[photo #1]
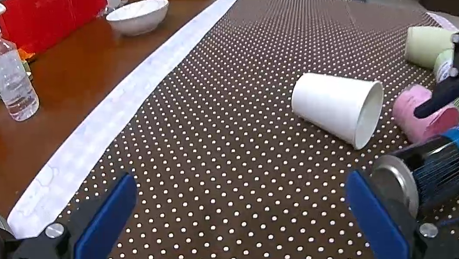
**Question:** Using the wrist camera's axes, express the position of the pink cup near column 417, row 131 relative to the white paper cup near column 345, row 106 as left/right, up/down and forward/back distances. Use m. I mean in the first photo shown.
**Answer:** 0.088 metres right; 0.026 metres down; 0.006 metres back

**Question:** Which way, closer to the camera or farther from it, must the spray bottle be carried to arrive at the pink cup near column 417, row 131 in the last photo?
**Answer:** closer

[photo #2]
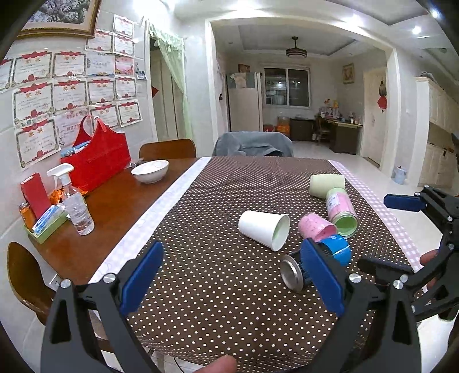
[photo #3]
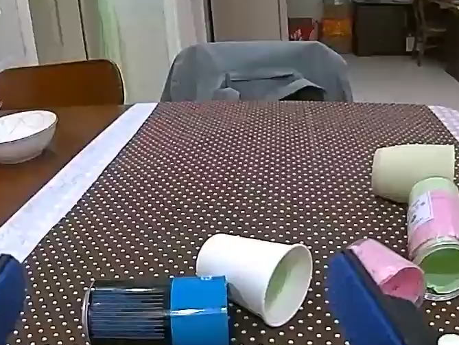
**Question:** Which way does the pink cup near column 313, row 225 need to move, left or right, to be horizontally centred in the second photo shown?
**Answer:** left

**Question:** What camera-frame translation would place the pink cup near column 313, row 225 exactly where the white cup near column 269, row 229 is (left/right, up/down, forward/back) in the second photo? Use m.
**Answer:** 0.088 metres left; 0.002 metres down; 0.005 metres back

